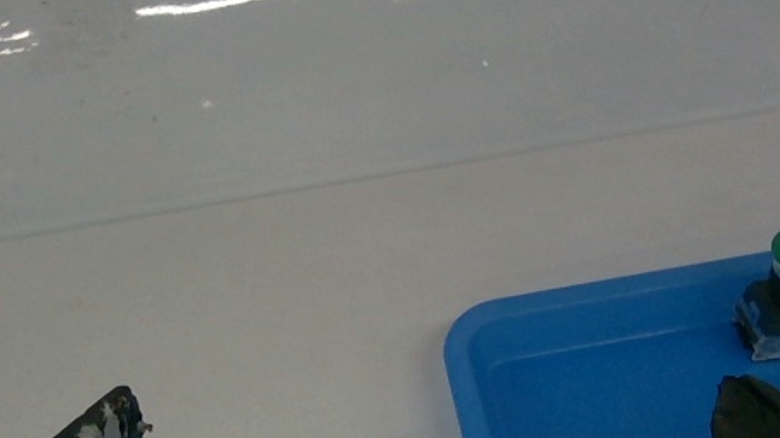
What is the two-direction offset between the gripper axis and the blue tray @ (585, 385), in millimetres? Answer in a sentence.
In the gripper's frame, pointing the fingers straight at the blue tray @ (585, 385) calls for a shift of 108 millimetres to the right and 187 millimetres down.
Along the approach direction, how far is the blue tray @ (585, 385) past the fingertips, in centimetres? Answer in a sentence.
In the gripper's forward direction, the gap from the tips to the blue tray @ (585, 385) measures 21.6 centimetres.
